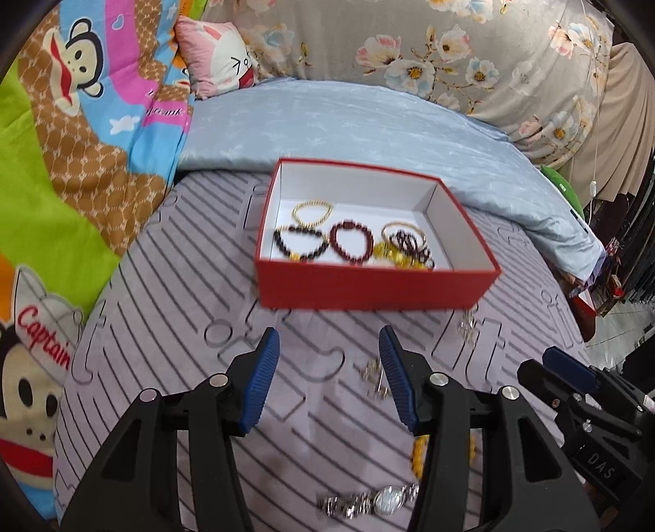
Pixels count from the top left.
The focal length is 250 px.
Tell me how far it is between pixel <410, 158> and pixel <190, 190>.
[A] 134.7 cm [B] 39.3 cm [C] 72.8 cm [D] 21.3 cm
[B]
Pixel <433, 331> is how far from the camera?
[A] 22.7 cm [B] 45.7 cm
[A]
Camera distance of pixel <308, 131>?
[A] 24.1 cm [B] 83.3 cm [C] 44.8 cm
[C]
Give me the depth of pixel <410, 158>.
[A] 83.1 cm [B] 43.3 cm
[B]
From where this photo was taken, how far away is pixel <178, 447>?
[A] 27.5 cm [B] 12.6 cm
[B]
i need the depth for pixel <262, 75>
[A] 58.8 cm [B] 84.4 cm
[B]
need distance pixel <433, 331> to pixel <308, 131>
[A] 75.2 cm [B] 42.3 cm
[B]
